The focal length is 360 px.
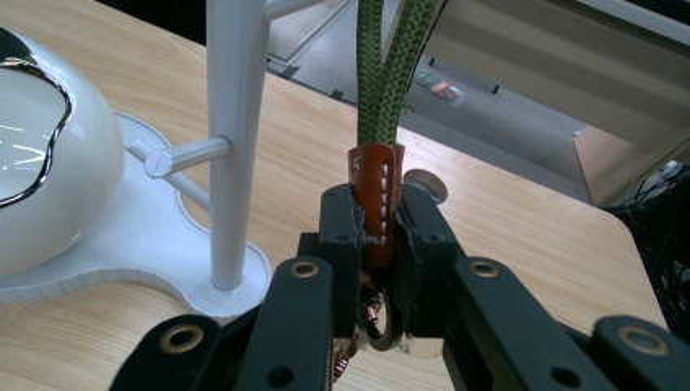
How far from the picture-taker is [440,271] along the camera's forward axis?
0.250 feet

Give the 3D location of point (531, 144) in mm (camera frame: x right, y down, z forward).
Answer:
(956, -260, 1801)

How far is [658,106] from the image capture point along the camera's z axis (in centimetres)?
122.1

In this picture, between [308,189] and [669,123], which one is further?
[669,123]

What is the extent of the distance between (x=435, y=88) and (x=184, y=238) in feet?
6.162

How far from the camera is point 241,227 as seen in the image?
186mm

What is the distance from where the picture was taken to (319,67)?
1776 millimetres

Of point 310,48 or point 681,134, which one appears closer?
point 681,134

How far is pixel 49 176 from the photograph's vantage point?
161 millimetres

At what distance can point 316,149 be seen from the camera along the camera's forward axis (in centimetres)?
36.1

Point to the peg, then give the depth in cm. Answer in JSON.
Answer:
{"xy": [187, 153], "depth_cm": 10.1}

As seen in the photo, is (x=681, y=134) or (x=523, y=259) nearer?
(x=523, y=259)

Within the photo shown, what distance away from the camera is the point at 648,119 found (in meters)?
1.257

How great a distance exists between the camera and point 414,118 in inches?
66.14

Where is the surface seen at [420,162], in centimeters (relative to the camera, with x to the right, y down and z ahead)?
(8.4, -3.6, 39.1)

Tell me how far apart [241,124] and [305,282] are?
8.6 centimetres

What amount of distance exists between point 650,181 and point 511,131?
0.614 m

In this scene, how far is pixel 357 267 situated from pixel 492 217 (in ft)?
1.052
